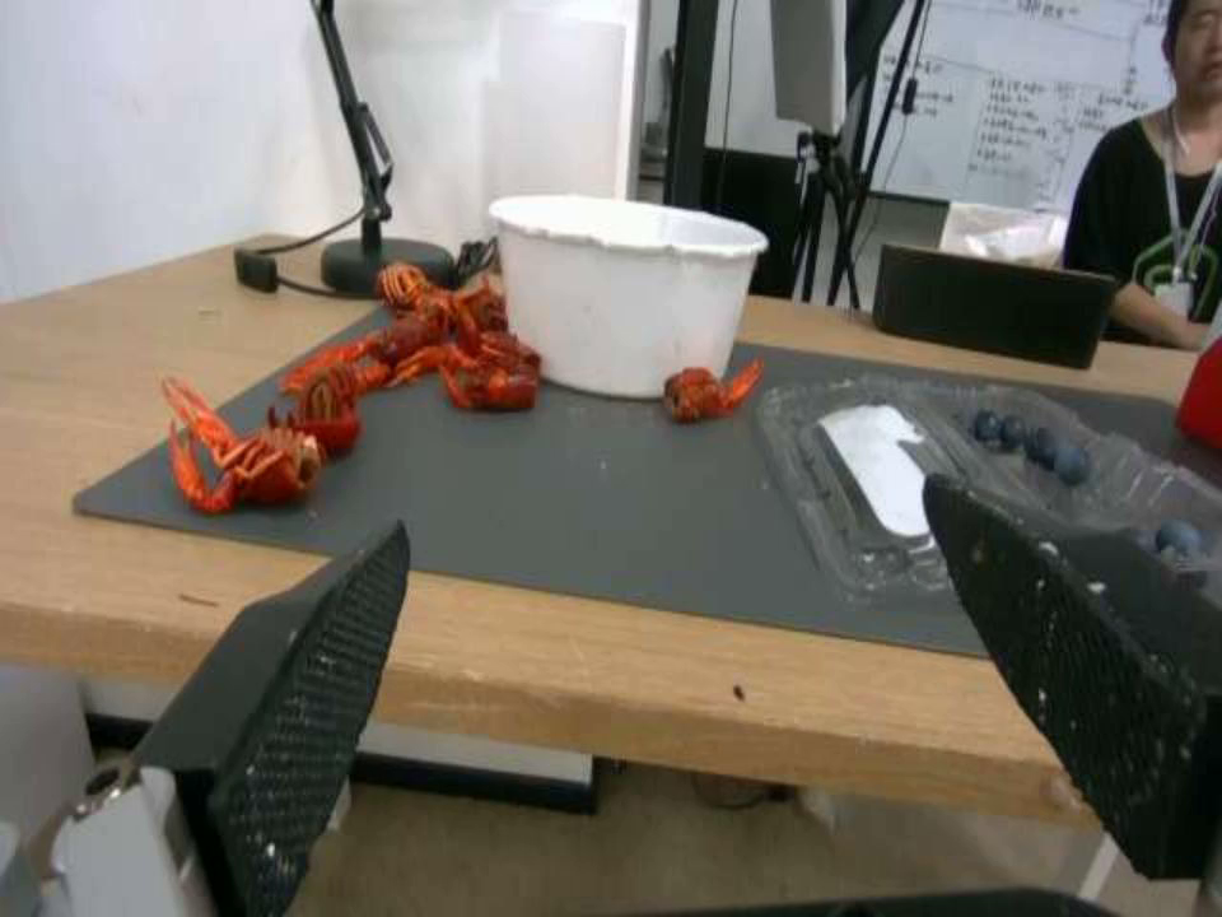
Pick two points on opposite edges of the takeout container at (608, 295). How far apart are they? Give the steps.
Actual size ~ 17.9 cm
Edges: (505, 280), (740, 316)
Size in the image = sqrt((740 - 505)**2 + (316 - 280)**2) = 238 px
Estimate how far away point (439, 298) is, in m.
0.549
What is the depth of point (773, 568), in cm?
30.7
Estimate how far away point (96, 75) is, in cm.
79.7
